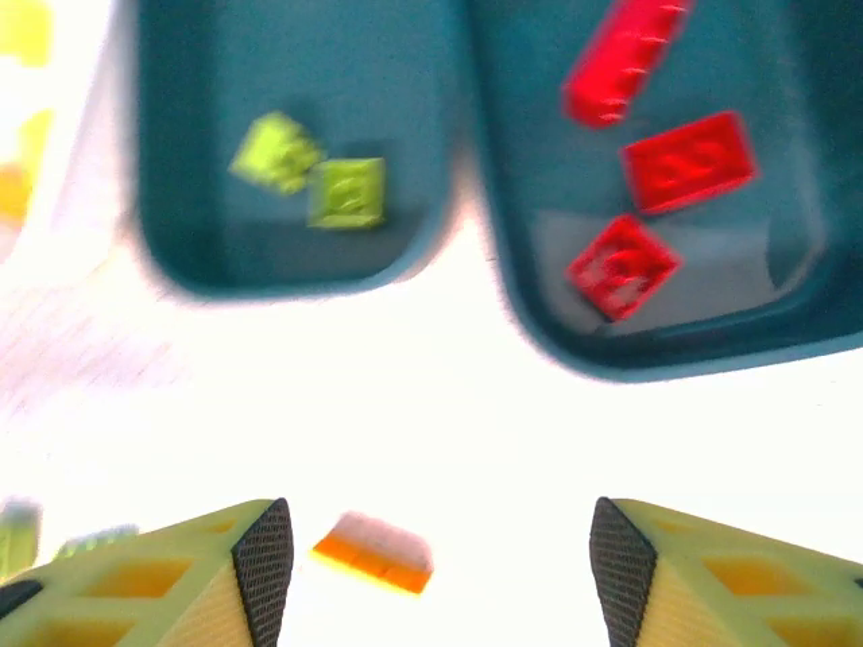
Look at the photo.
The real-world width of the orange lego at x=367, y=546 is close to 0.028 metres.
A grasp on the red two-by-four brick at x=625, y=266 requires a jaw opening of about 0.036 metres.
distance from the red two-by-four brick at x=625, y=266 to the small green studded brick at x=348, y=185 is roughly 0.145 metres
